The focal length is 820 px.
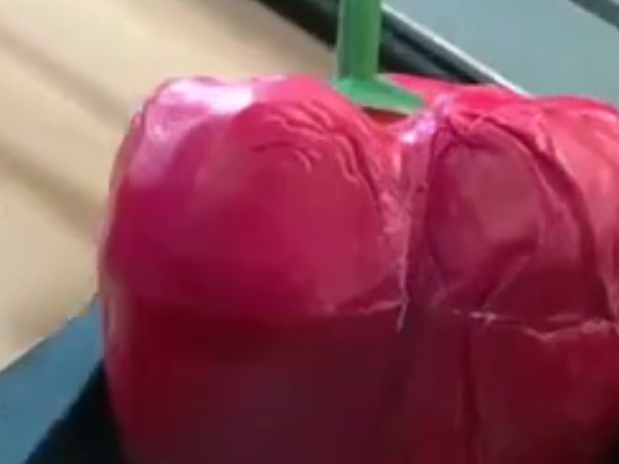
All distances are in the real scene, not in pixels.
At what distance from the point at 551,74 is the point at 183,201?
1.66 m

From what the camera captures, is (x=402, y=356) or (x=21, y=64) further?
(x=21, y=64)

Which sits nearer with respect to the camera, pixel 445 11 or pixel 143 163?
pixel 143 163

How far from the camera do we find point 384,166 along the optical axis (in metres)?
0.07

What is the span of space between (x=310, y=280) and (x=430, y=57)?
0.30m

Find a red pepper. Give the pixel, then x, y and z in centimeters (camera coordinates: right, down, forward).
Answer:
[384, 325], at (0.7, 0.8, 7.2)

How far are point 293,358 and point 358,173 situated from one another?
0.02 m

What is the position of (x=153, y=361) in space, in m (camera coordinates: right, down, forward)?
(-0.014, 0.011, 0.074)

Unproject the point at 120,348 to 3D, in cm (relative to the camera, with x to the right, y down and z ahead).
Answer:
(-1.7, 1.1, 7.6)

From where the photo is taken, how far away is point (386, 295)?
0.07m

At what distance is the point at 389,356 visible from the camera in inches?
2.89

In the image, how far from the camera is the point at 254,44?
0.36 meters

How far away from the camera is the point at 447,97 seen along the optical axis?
0.267 ft

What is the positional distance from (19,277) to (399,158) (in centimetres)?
23.5

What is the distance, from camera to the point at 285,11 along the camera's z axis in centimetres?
36.9

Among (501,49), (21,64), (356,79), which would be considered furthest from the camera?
(501,49)

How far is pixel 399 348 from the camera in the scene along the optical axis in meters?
0.07

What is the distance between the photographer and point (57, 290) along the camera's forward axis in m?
0.28
